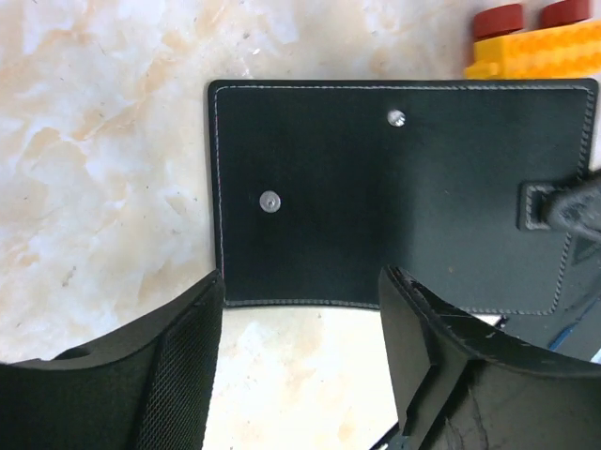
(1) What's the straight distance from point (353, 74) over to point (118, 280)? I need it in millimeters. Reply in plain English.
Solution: Around 149 mm, point to point.
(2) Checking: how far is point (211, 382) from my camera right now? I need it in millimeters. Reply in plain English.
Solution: Its depth is about 127 mm.
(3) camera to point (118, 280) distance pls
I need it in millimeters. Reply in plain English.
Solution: Roughly 173 mm.
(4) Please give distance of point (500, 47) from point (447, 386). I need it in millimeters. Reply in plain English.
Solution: It comes to 200 mm.
